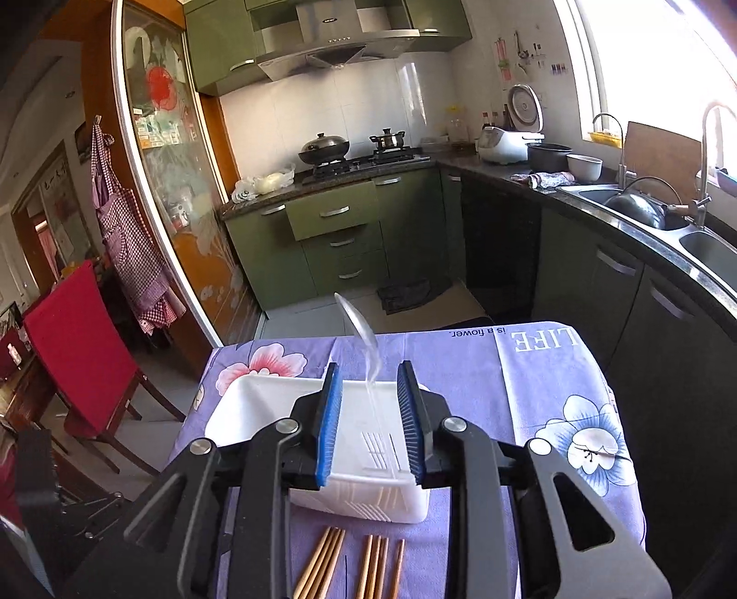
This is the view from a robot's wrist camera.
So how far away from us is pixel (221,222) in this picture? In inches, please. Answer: 58.5
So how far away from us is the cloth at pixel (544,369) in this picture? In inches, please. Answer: 12.4
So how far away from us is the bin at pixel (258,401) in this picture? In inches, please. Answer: 7.5
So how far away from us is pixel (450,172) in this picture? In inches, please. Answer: 50.9
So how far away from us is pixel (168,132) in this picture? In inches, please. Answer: 36.6
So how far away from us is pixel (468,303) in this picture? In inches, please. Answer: 62.6
